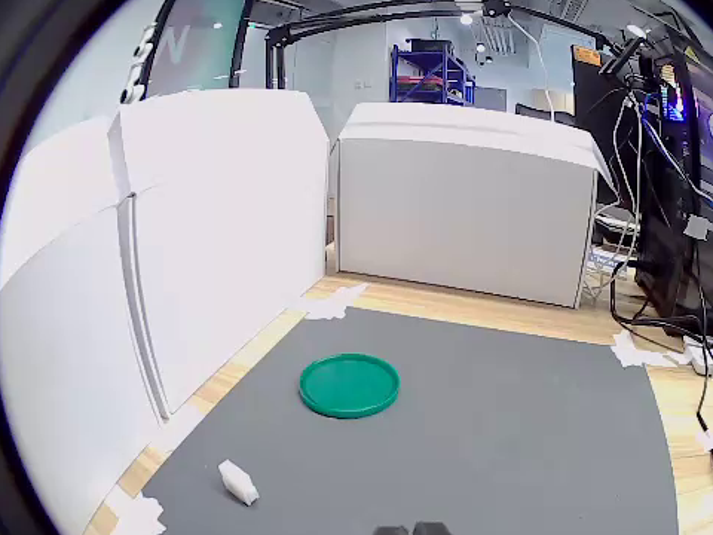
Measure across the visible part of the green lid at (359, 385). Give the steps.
Actual size: about 8.7 cm
Endpoints: (299, 385), (400, 385)
Apparent size = 400 - 299 = 101 px
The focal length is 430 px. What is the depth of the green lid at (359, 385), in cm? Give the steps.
Depth = focal length * actual size / apparent size = 430 * 8.7 / 101 = 37.0 cm
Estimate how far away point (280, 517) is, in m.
0.220
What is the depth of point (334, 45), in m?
3.597
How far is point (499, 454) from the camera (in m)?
0.284
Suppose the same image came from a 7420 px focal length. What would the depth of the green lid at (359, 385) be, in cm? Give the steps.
Depth = focal length * actual size / apparent size = 7420 * 8.7 / 101 = 639.1 cm
